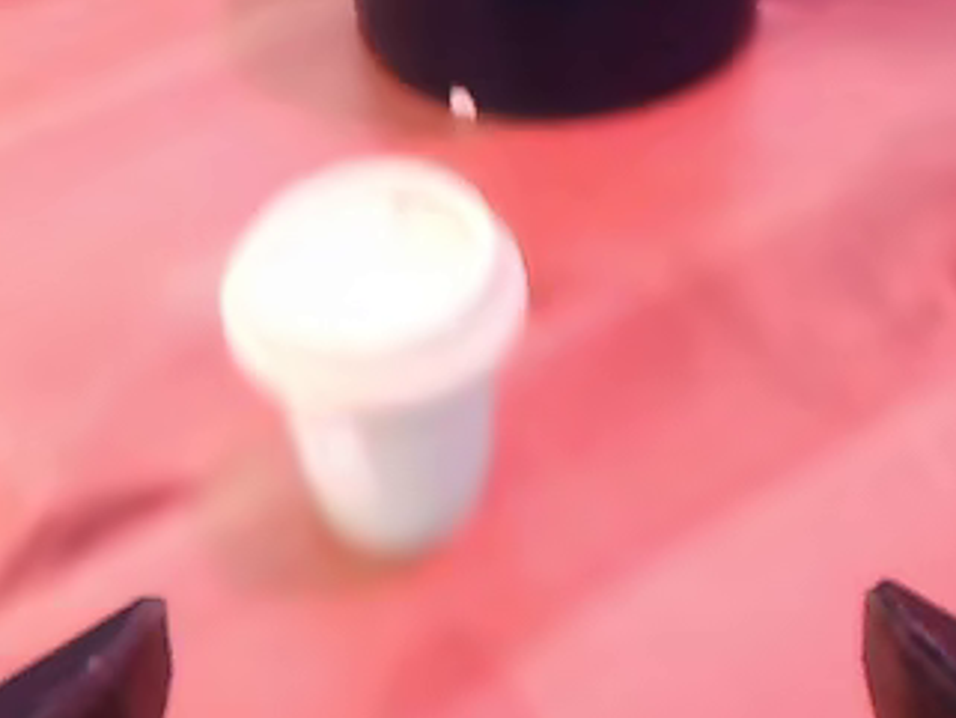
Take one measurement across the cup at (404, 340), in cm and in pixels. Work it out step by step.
True span ≈ 3.2 cm
Opposite edges: (284, 409), (522, 275)
Apparent span = √((522 - 284)² + (409 - 275)²) = 273 px
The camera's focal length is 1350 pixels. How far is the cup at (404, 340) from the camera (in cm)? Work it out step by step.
Depth = focal length · true span / apparent span = 1350 · 3.2 / 273 = 15.8 cm
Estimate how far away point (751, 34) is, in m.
0.263
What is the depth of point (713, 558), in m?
0.180
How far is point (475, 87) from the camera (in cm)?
24.9
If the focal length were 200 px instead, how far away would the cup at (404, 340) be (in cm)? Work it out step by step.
Depth = focal length · true span / apparent span = 200 · 3.2 / 273 = 2.3 cm
